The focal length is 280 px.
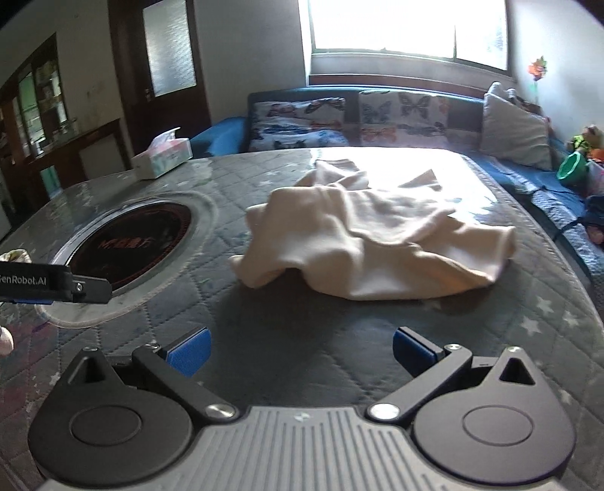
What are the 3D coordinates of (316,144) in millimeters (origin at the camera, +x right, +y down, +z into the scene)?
(84, -690, 1527)

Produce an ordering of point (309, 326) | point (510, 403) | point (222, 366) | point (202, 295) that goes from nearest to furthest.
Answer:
point (510, 403), point (222, 366), point (309, 326), point (202, 295)

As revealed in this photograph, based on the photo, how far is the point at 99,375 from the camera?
0.066m

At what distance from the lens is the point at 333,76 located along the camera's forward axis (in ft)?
6.002

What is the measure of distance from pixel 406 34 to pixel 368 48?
414mm

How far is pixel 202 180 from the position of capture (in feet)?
1.674

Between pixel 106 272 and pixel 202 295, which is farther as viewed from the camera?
pixel 106 272

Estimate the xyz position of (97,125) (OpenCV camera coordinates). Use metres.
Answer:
(-1.914, -1.300, 1.880)

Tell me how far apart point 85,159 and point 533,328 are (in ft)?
10.652

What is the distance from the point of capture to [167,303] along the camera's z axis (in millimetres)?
261

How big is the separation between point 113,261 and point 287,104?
5.397 feet

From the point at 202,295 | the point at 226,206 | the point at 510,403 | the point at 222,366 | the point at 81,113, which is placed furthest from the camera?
the point at 81,113

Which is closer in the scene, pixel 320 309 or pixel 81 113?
pixel 320 309

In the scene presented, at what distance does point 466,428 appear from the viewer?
4.5cm

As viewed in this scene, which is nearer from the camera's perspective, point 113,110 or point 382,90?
point 382,90

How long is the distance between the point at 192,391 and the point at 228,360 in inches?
5.94

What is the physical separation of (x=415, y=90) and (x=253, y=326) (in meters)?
1.987

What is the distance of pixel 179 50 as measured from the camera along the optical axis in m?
1.835

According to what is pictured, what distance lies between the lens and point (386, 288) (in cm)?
24.1

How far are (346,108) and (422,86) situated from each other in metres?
0.835

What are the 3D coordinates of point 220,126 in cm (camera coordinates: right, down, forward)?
(-50.1, -84.7, 153.9)

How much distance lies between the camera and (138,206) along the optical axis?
18.10 inches

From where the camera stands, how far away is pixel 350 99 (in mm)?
1581
